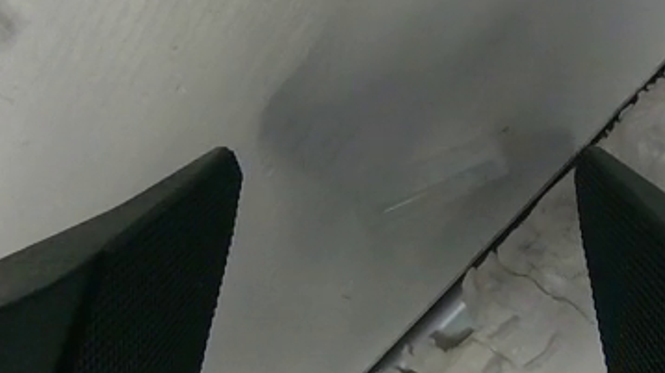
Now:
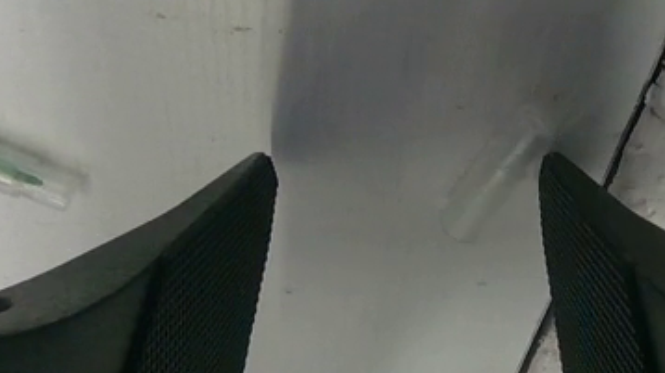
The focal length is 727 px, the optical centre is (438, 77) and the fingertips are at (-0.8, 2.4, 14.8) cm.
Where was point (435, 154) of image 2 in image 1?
[379, 145]
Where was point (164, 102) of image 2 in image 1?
out of view
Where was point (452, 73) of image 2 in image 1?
[433, 73]
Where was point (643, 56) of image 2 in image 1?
[590, 121]
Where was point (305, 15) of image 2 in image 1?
out of view
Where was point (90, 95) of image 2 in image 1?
out of view
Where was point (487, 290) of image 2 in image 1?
[348, 304]
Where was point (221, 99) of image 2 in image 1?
[210, 11]
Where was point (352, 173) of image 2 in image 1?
[292, 135]
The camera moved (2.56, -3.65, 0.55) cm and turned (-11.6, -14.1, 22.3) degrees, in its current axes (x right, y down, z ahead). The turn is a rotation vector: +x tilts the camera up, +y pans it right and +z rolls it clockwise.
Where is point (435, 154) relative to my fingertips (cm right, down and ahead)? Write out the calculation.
Match in image 1: (379, 145)
Lens distortion: small
Corrected for the turn = (379, 145) rotated by (11.6, 14.1, -22.3) degrees = (557, -17)
Disparity in y = -17 - 154 = -171 px
Pixels from centre = -17 - 77 = -94 px
Depth = (focal length * move down - pixels from centre * move ahead) / disparity = (727 * (-3.65) - (-94) * 0.55) / (-171) = (-2653.55 - (-51.7)) / (-171) = -2601.85 / (-171) = 15.2 cm
Right of the camera = (x - centre x) * depth / focal length = (435 - 438) * 15.2 / 727 = -0.1 cm
Down from the camera = (y - centre y) * depth / focal length = (154 - 77) * 15.2 / 727 = 1.6 cm
Offset = (right, down, depth) - fingertips = (-0.1, 1.6, 15.2) - (-0.8, 2.4, 14.8) = (0.7, -0.8, 0.4) cm
Between the fingers? maybe
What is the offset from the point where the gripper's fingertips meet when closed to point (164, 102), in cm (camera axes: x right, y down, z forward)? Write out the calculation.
Match in image 1: out of view, so can't triangulate
Depth by eye ~ 14.8 cm
Right of the camera = (x - centre x) * depth / focal length = (164 - 438) * 14.8 / 727 = -5.6 cm
Down from the camera = (y - centre y) * depth / focal length = (102 - 77) * 14.8 / 727 = 0.5 cm
Offset = (right, down, depth) - fingertips = (-5.6, 0.5, 14.8) - (-0.8, 2.4, 14.8) = (-4.8, -1.9, 0.0) cm
Between the fingers? maybe
